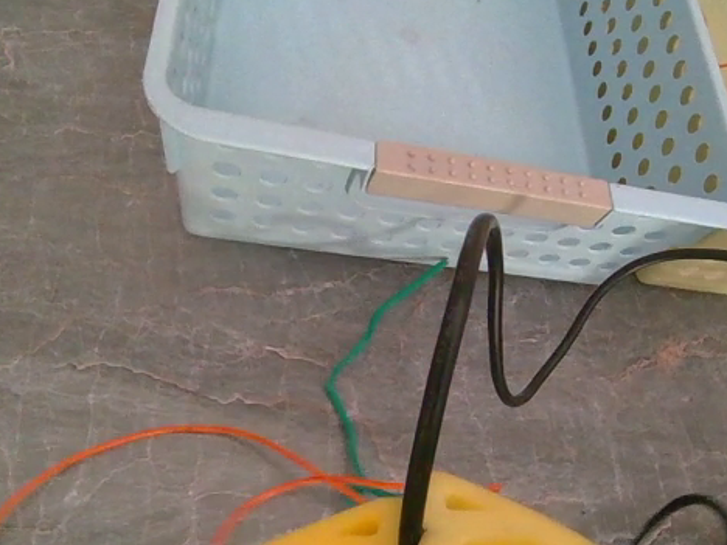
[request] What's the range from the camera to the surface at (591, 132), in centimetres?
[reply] The surface at (591, 132) sits about 31.2 cm away.
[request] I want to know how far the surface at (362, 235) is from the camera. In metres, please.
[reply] About 0.234 m from the camera.
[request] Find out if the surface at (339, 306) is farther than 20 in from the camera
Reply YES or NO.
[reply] NO
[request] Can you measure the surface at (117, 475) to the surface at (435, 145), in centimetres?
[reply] About 19.4 cm, straight-line.
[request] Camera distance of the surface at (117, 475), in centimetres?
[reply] Around 20.0 cm.
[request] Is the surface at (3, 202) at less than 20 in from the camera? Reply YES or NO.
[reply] YES
